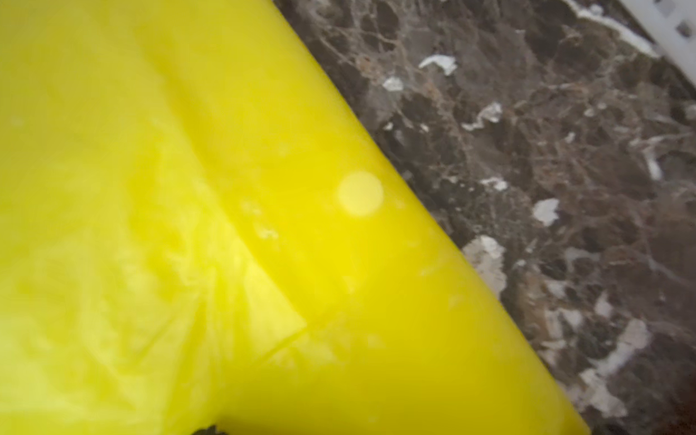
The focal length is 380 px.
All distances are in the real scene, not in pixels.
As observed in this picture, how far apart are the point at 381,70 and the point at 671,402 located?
14.0 centimetres

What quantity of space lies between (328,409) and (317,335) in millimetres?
18

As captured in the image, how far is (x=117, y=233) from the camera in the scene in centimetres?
10.7

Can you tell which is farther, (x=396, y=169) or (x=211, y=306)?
(x=396, y=169)

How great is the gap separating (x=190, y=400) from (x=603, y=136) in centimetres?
15.1

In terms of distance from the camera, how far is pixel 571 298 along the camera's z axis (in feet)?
0.368

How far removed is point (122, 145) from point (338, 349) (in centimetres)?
7.7

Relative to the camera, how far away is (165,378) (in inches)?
4.14

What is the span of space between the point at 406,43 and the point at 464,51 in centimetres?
2.1

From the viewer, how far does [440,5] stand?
0.460ft

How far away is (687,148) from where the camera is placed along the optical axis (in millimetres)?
118

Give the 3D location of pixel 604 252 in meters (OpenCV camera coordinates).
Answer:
(0.086, 0.011, 0.114)

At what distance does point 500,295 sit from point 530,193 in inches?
1.34

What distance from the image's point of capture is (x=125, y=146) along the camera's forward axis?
0.361 feet

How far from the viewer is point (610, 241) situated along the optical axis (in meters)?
0.115

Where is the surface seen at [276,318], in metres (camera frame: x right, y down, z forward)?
(-0.019, 0.026, 0.105)

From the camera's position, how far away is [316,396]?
0.101 meters

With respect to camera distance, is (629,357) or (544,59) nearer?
(629,357)

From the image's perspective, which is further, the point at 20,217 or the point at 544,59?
the point at 544,59

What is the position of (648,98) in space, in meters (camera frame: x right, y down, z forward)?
(0.109, -0.040, 0.124)

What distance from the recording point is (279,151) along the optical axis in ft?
0.372
